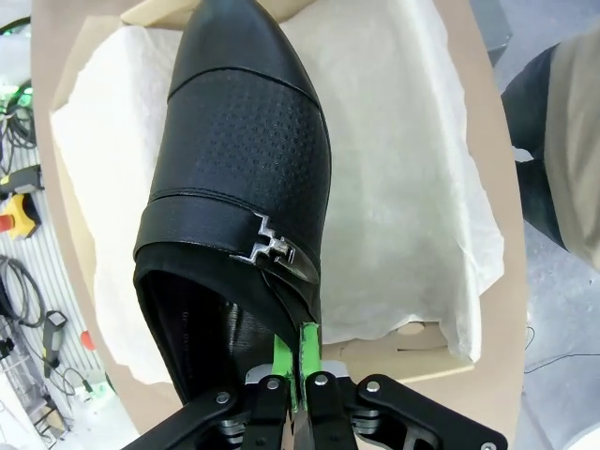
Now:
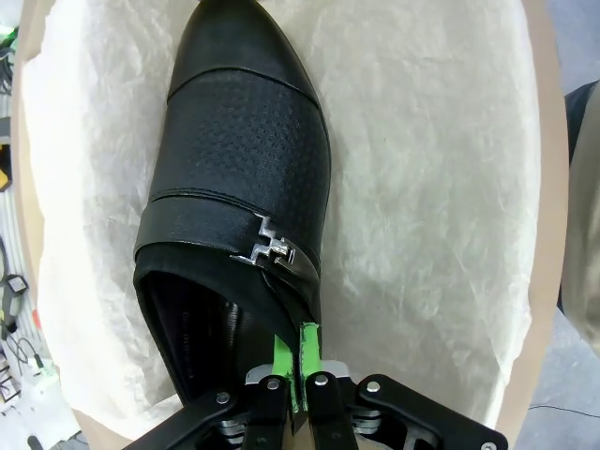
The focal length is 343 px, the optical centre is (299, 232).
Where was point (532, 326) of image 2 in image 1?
[506, 244]
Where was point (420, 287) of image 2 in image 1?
[406, 227]
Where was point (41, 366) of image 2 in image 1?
[91, 390]
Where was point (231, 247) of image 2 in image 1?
moved
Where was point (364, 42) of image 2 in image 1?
[328, 55]
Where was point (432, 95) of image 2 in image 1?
[384, 83]
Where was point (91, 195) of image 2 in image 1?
hidden
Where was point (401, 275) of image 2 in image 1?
[390, 220]
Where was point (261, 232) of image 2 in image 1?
moved
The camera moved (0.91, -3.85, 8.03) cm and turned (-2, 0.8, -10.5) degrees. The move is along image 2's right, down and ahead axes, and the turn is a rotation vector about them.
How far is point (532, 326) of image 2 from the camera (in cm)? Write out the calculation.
Same point in image 1: (506, 244)
Lens distortion: too large to triangulate
Depth ≈ 23.1 cm
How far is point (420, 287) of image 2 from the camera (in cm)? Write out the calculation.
Same point in image 1: (406, 227)
Lens distortion: too large to triangulate
Depth ≈ 24.2 cm
